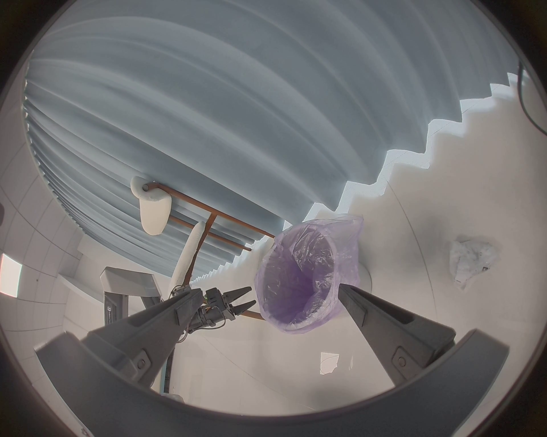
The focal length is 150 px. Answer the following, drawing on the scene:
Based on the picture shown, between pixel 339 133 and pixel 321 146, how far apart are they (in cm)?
10.6

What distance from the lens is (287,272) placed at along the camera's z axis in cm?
37.3

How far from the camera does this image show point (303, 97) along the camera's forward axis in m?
0.285

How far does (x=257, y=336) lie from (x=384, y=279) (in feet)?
2.034

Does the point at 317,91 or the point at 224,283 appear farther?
the point at 224,283

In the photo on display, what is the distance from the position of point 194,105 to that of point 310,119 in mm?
320

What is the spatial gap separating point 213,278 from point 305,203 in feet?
4.464

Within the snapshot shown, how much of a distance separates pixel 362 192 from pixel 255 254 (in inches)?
29.21

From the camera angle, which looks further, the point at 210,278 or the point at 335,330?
the point at 210,278

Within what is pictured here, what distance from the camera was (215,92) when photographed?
1.010ft

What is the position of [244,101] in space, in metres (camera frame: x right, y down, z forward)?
(-0.080, -0.325, 0.342)

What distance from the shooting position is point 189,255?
49.8 cm

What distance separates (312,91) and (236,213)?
22.39 inches

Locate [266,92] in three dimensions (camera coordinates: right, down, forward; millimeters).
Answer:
(-16, -342, 326)

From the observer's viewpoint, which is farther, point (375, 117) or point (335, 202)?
point (335, 202)

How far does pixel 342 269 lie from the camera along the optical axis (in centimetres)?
21.0

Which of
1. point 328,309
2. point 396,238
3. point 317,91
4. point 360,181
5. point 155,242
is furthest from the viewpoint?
point 155,242

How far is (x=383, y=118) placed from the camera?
33.0 centimetres

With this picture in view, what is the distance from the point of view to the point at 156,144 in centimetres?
39.9

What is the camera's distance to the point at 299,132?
0.417 m

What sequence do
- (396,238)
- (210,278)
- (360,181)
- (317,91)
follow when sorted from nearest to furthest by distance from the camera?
(317,91), (396,238), (360,181), (210,278)

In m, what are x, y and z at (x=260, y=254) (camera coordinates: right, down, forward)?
(-0.081, 0.230, 0.939)

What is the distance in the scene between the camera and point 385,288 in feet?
1.005
